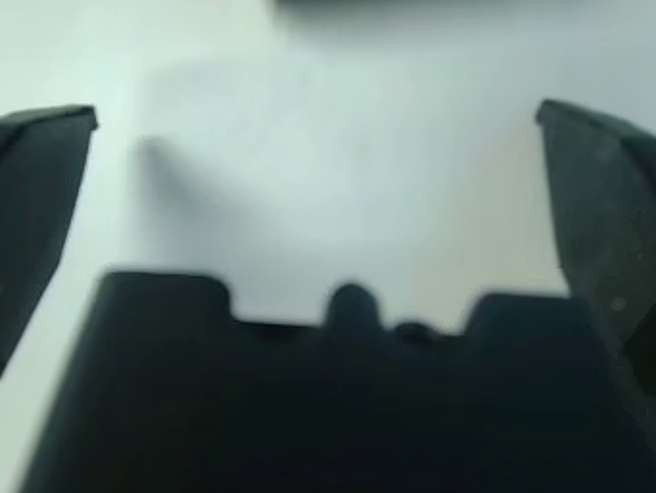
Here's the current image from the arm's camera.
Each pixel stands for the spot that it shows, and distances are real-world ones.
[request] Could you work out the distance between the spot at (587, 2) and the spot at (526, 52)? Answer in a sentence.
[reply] That's roughly 1.9 cm.
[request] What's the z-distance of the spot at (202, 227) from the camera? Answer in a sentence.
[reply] The depth is 13.3 cm.
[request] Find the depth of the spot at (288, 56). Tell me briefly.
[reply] 13.2 cm.
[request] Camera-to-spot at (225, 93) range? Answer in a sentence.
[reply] It's 13.3 cm away.
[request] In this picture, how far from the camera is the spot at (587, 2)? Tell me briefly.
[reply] Around 12.9 cm.
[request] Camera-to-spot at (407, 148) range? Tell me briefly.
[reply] Around 13.2 cm.
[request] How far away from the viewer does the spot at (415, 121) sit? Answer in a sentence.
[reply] Its depth is about 13.1 cm.
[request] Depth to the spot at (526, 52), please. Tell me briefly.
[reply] Around 13.0 cm.
